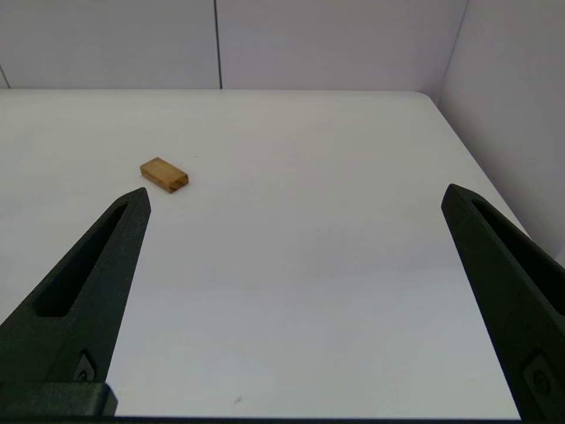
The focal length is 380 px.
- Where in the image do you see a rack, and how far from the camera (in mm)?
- I can't see the rack here.
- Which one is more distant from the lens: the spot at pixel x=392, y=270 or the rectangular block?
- the rectangular block
